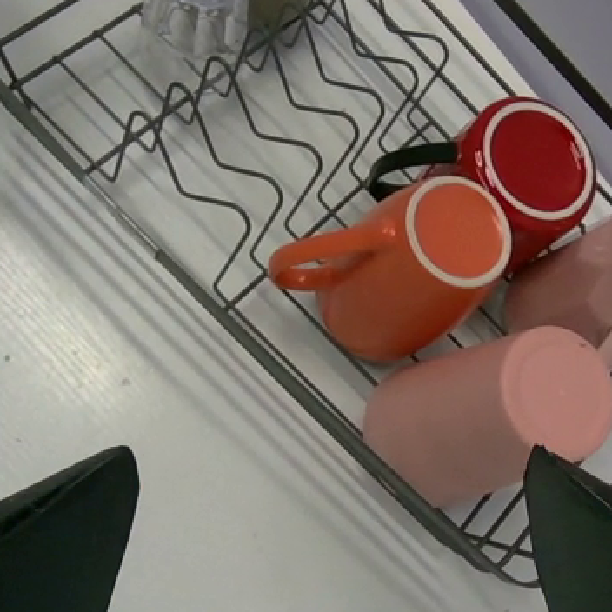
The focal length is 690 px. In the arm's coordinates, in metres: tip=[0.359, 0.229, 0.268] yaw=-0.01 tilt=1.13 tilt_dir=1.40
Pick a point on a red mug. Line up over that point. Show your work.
Red mug: pixel (522, 148)
Spot straight below the gripper: (207, 513)
Error right in the picture ≈ 0.149 m
Error up in the picture ≈ 0.194 m
Picture right, in the arm's axes = (cos(yaw), sin(yaw)) = (cos(-0.01), sin(-0.01)) = (1.000, -0.010)
Picture up, in the arm's axes = (-sin(yaw), cos(yaw)) = (0.010, 1.000)
Move = error right * picture right + error up * picture up = 0.149 * (1.000, -0.010) + 0.194 * (0.010, 1.000) = (0.151, 0.193) m
Target = tip + move = (0.359, 0.229) + (0.151, 0.193) = (0.510, 0.422) m
Distance to move = sqrt(0.151^2 + 0.193^2) = 0.245 m
Already lined up (within 0.02 m)? 0.245 >= 0.02, so no
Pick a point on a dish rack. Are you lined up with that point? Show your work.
Dish rack: pixel (221, 159)
Spot straight below the gripper: (207, 513)
Error right in the picture ≈ -0.002 m
Error up in the picture ≈ 0.221 m
Picture right, in the arm's axes = (cos(yaw), sin(yaw)) = (cos(-0.01), sin(-0.01)) = (1.000, -0.010)
Picture up, in the arm's axes = (-sin(yaw), cos(yaw)) = (0.010, 1.000)
Move = error right * picture right + error up * picture up = -0.002 * (1.000, -0.010) + 0.221 * (0.010, 1.000) = (0.000, 0.221) m
Target = tip + move = (0.359, 0.229) + (0.000, 0.221) = (0.359, 0.450) m
Distance to move = sqrt(0.000^2 + 0.221^2) = 0.221 m
Lined up (within 0.02 m)? 0.221 >= 0.02, so no
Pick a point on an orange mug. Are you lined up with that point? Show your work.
Orange mug: pixel (399, 279)
Spot straight below the gripper: (207, 513)
Error right in the picture ≈ 0.074 m
Error up in the picture ≈ 0.108 m
Picture right, in the arm's axes = (cos(yaw), sin(yaw)) = (cos(-0.01), sin(-0.01)) = (1.000, -0.010)
Picture up, in the arm's axes = (-sin(yaw), cos(yaw)) = (0.010, 1.000)
Move = error right * picture right + error up * picture up = 0.074 * (1.000, -0.010) + 0.108 * (0.010, 1.000) = (0.075, 0.107) m
Target = tip + move = (0.359, 0.229) + (0.075, 0.107) = (0.434, 0.336) m
Distance to move = sqrt(0.075^2 + 0.107^2) = 0.131 m
Lined up (within 0.02 m)? 0.131 >= 0.02, so no
